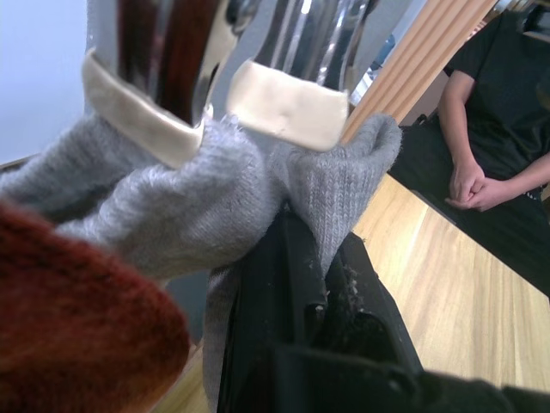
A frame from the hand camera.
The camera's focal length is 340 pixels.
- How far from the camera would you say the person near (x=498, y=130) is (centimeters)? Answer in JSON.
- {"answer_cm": 90.3}
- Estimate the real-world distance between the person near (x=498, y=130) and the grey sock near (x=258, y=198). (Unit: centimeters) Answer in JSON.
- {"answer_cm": 105.5}
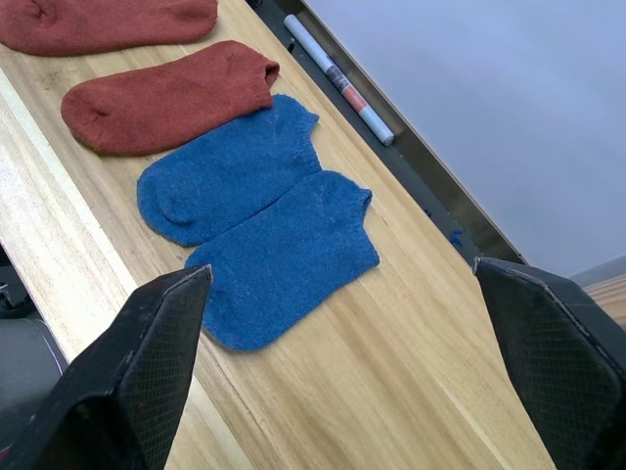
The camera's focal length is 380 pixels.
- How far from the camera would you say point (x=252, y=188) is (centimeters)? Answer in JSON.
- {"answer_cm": 32.5}
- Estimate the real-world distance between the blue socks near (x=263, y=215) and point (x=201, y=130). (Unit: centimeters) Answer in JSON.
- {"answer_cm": 9.8}
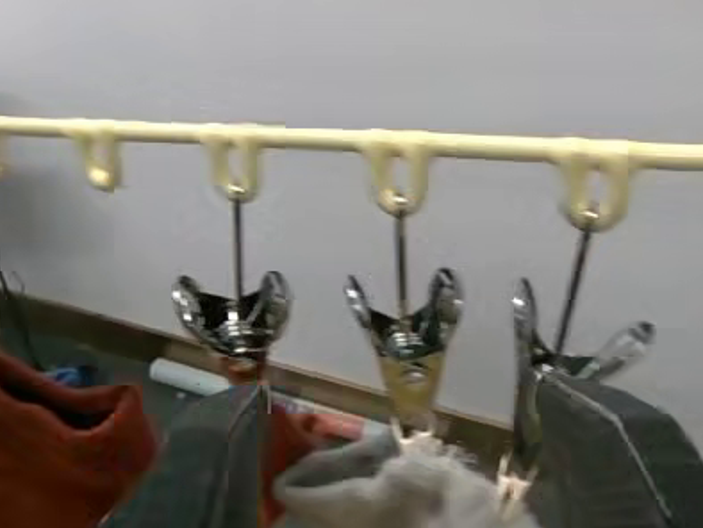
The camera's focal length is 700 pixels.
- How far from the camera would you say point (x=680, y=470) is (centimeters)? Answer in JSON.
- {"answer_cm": 7.0}
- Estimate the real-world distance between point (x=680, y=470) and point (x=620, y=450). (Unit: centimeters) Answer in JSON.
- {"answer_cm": 0.6}
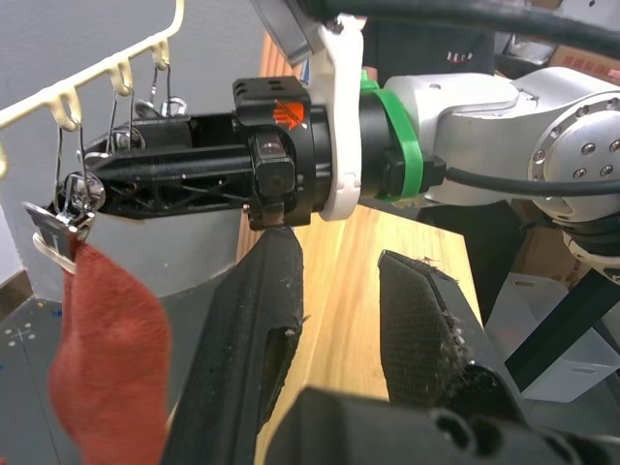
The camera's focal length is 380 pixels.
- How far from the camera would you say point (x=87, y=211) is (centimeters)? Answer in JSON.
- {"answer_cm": 12.8}
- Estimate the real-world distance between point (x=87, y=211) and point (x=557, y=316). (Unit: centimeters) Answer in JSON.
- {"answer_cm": 100.1}
